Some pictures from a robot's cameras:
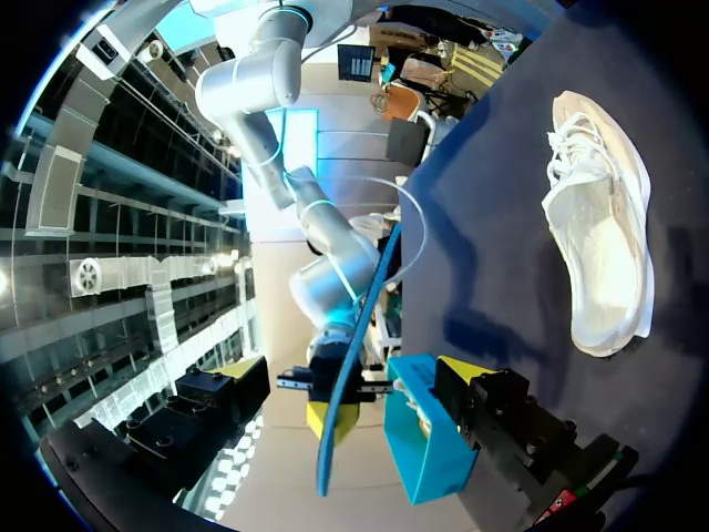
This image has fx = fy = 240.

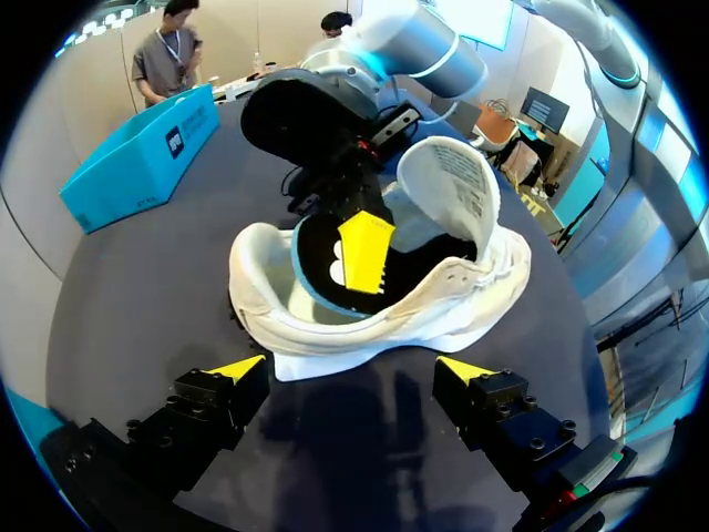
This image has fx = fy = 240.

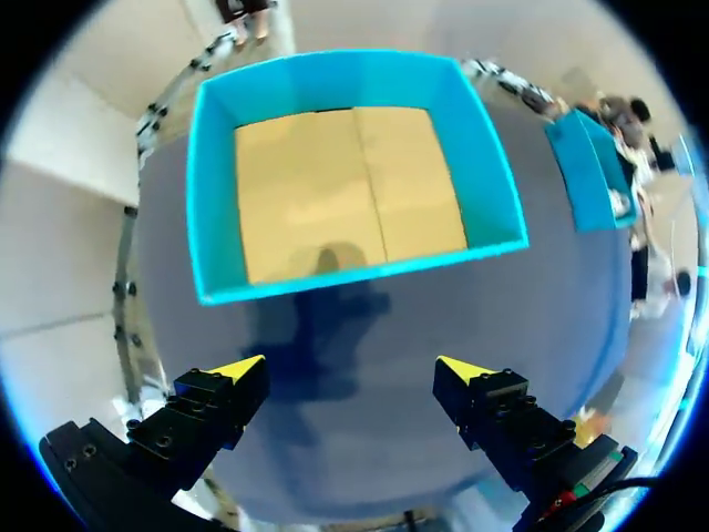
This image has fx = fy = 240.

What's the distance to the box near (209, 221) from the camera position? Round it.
0.23 m
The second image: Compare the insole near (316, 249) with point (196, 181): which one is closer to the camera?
the insole near (316, 249)
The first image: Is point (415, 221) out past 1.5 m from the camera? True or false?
false
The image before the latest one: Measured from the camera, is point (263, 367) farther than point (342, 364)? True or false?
false
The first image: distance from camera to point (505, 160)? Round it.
0.33 m
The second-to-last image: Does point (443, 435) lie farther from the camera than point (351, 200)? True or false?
true
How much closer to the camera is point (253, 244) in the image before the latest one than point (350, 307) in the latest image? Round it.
0.23 m
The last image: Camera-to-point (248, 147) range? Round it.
0.33 m
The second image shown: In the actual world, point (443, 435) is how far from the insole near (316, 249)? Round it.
0.18 m
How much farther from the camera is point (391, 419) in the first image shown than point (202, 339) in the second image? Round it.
0.50 m
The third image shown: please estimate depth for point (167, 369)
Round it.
0.32 m
